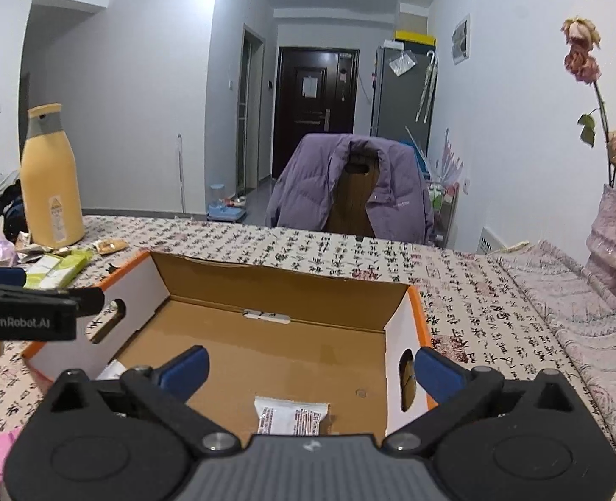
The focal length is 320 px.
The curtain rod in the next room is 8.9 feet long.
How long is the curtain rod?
The curtain rod is 8.9 feet long.
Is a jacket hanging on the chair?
Yes, a purple one.
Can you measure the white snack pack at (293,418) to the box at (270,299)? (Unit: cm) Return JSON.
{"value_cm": 16.1}
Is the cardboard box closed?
No, its top is open.
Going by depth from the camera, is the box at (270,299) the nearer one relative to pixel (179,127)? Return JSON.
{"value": true}
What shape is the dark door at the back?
The door is rectangular.
